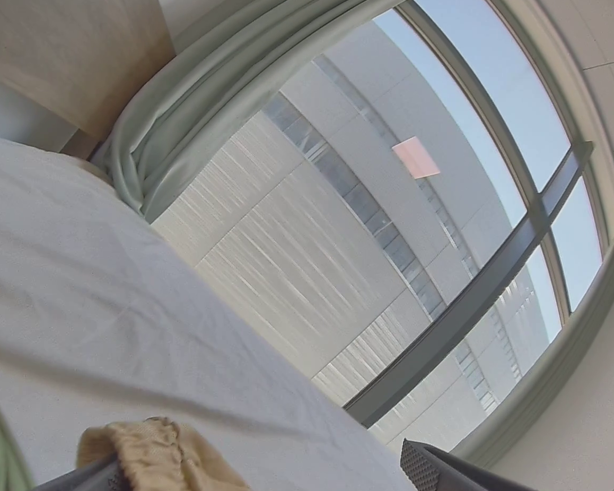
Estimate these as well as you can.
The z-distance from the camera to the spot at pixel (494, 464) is 133.4 centimetres.
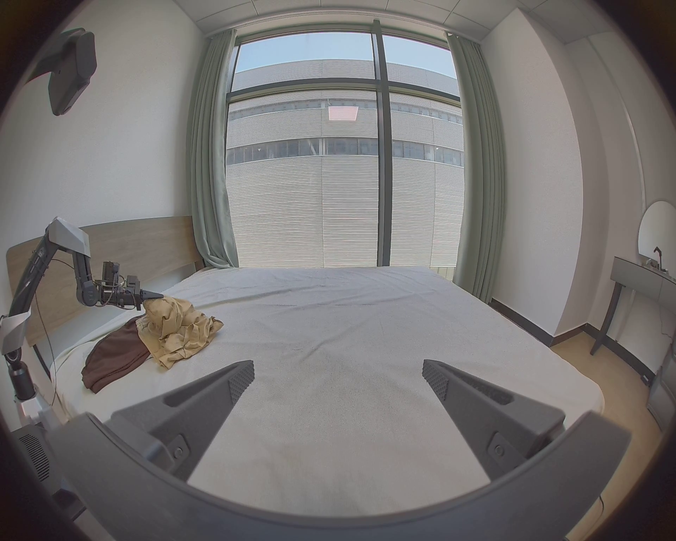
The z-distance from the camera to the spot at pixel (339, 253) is 162.9 centimetres.
